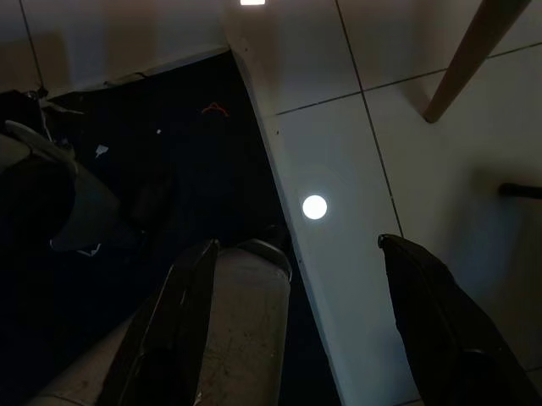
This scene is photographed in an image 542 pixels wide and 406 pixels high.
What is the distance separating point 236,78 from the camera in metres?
0.682

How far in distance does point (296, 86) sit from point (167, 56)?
0.264 meters

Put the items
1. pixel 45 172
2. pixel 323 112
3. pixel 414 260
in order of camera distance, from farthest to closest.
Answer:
1. pixel 323 112
2. pixel 45 172
3. pixel 414 260

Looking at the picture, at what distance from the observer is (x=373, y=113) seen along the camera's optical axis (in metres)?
0.656

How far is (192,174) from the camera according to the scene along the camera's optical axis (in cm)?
68.5

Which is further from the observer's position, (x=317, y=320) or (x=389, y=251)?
(x=317, y=320)

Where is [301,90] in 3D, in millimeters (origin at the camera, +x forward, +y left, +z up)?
(682, -59, 216)

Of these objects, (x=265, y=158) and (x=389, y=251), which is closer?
(x=389, y=251)

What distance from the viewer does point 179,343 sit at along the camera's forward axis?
0.225 feet

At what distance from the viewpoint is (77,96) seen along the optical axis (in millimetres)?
691

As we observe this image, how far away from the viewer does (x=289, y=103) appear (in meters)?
0.687

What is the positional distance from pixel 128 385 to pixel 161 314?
0.015 meters

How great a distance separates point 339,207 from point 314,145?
134 mm

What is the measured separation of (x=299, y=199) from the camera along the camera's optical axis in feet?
2.238

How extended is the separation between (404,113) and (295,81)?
22.1 cm

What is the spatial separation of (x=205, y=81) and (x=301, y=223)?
0.340m

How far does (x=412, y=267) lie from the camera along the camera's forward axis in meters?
0.087

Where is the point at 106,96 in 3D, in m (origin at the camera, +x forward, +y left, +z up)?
(0.685, 0.331, 0.206)

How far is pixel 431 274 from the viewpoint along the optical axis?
82mm

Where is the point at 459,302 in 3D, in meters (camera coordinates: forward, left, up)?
(0.074, -0.041, -0.022)

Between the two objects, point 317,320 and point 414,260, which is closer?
point 414,260

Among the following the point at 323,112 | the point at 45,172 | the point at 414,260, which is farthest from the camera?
the point at 323,112

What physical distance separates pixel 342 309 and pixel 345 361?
97 mm
